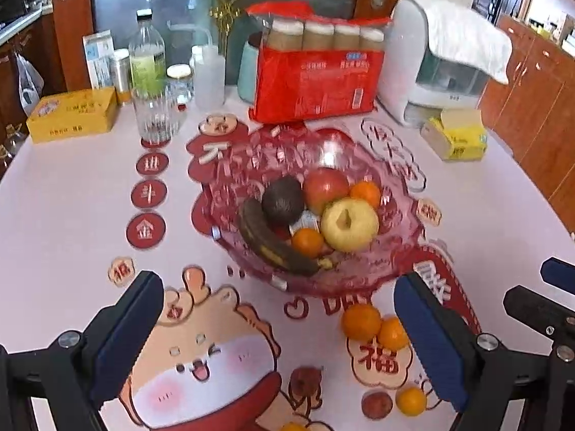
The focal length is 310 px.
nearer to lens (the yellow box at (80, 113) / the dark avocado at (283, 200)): The dark avocado.
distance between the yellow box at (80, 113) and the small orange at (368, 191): 0.510 metres.
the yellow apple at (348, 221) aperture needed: 0.071 metres.
